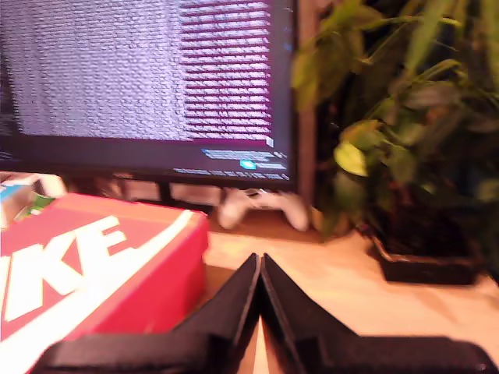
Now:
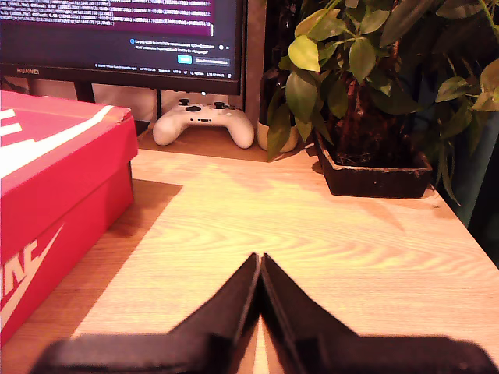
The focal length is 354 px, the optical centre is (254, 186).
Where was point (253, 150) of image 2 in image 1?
[308, 232]
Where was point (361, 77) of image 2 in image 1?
[402, 181]
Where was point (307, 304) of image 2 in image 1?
on the gripper
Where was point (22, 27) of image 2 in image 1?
[118, 143]
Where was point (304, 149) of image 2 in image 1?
[356, 232]
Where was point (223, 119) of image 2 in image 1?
[280, 205]
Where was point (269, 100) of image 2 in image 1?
[321, 189]
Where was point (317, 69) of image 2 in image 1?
[362, 173]
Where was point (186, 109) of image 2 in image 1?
[248, 196]
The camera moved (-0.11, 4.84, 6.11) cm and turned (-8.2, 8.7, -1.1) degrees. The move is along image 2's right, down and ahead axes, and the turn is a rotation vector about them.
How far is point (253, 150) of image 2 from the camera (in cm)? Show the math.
Same point in image 1: (308, 232)
Lens distortion: small
Without the rotation = (308, 232) rotated by (8.2, -8.7, 1.1) degrees = (253, 181)
Parallax in y = 181 - 150 = 31 px
Pixels from centre = 181 - 186 = -5 px
Depth = (focal length * move down - pixels from centre * move ahead) / parallax = (354 * 4.84 - (-5) * 6.11) / 31 = (1713.36 - (-30.55)) / 31 = 1743.91 / 31 = 56.3 cm
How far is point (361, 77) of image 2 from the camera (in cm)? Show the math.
Same point in image 1: (402, 181)
Lens distortion: small
Without the rotation = (402, 181) rotated by (8.2, -8.7, 1.1) degrees = (344, 134)
Parallax in y = 134 - 77 = 57 px
Pixels from centre = 134 - 186 = -52 px
Depth = (focal length * move down - pixels from centre * move ahead) / parallax = (354 * 4.84 - (-52) * 6.11) / 57 = (1713.36 - (-317.72)) / 57 = 2031.08 / 57 = 35.6 cm
